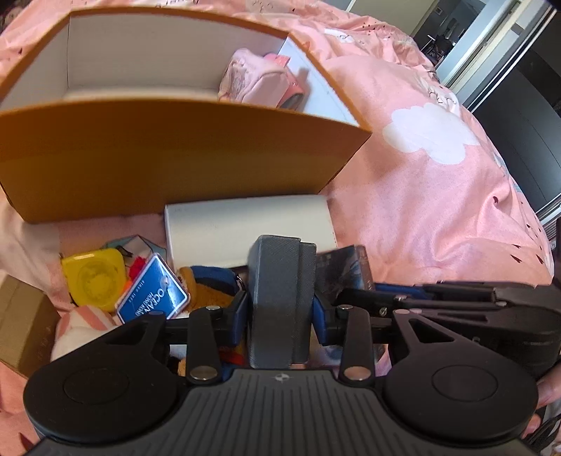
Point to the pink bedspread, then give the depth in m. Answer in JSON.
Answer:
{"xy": [438, 196], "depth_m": 0.271}

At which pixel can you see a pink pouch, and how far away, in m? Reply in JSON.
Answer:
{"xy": [252, 79], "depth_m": 0.237}

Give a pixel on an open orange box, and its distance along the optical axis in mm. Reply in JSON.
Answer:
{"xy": [182, 154], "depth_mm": 163}

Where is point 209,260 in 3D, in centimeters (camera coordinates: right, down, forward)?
(-5.7, 2.0, 20.0)

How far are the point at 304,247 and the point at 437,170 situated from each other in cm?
23.6

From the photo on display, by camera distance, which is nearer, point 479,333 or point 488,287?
point 479,333

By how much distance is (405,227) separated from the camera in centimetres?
28.2

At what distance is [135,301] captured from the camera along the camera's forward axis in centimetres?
15.1

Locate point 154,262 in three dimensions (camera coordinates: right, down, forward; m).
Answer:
(-0.081, 0.018, 0.153)

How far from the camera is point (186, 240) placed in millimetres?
197

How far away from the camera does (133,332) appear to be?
78mm

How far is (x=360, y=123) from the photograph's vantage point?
0.702ft

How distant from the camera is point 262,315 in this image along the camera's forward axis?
0.129 m

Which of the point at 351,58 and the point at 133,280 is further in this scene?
the point at 351,58

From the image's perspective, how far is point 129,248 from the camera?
190 mm

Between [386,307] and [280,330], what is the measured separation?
6.3 cm

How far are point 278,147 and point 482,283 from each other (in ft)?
0.643

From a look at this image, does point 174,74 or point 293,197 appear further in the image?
point 174,74

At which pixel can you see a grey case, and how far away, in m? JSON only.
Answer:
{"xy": [279, 302], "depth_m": 0.132}

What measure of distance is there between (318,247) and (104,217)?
19.5 cm

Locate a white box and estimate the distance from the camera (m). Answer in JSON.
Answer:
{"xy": [249, 225], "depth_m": 0.223}

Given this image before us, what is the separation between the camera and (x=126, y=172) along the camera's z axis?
0.155 m
